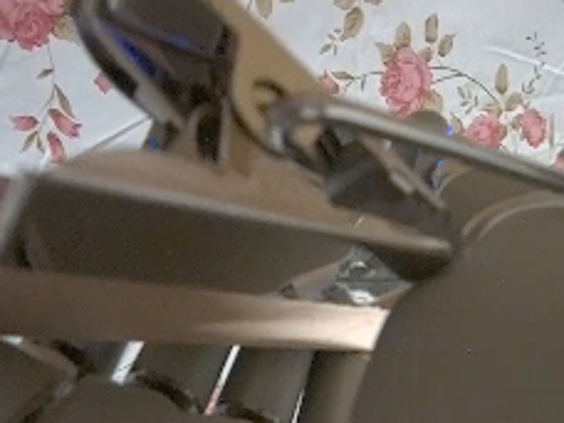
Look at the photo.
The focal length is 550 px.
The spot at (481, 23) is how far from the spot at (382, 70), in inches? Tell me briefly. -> Approximately 4.5 inches.
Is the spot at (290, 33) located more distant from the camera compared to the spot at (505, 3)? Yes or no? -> No
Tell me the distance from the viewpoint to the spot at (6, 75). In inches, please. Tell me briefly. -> Its depth is about 16.3 inches.
